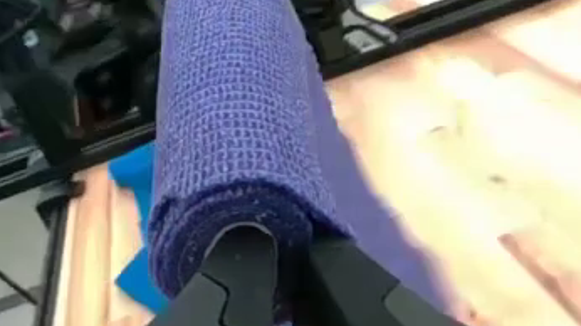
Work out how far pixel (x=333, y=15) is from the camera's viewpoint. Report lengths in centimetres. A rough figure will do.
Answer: ~66 centimetres.
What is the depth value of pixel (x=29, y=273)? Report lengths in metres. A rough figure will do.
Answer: ~1.85 metres.
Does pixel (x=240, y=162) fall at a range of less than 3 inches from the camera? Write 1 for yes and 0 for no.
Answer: 0
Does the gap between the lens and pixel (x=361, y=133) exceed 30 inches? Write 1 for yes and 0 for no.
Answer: 0
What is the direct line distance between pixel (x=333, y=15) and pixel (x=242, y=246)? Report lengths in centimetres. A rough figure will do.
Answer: ~61 centimetres.
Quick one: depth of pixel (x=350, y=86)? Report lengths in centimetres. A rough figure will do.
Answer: ~66 centimetres.
